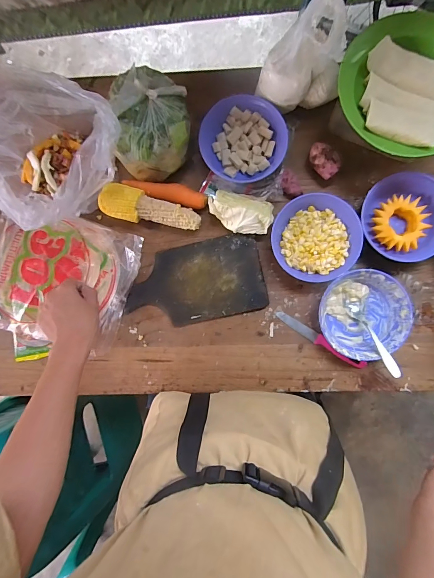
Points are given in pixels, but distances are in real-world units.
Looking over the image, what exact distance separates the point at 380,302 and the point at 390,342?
0.074 m

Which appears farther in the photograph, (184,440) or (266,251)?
(266,251)

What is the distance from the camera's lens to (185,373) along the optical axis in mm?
603

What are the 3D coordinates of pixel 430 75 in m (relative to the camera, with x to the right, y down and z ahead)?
(0.338, -0.337, 0.514)

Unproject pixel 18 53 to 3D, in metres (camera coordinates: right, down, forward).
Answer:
(-1.025, -1.221, 1.776)

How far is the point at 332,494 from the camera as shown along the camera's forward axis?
36.1 cm

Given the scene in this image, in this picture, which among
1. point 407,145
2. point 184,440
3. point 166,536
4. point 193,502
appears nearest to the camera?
point 166,536

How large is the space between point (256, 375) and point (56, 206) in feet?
1.417

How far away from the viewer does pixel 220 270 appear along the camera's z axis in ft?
1.961

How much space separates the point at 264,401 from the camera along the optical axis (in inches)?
19.42

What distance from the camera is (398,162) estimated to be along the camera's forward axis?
61.2 centimetres

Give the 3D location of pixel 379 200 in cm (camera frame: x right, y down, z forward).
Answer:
(29.0, -15.7, 57.8)

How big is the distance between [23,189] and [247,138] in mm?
439

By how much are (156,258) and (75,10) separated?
2.444 ft

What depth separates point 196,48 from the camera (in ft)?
5.495

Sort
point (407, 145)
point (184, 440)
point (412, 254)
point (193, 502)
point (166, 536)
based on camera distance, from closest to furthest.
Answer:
1. point (166, 536)
2. point (193, 502)
3. point (184, 440)
4. point (407, 145)
5. point (412, 254)

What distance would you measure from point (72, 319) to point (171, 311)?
7.10 inches

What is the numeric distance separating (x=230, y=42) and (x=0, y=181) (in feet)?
5.299

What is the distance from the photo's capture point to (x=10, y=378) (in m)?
0.633

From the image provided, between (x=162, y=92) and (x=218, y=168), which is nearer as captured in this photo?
(x=162, y=92)

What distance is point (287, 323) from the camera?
1.948 ft

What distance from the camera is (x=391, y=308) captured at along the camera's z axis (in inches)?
22.45

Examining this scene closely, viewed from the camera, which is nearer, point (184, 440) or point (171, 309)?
point (184, 440)
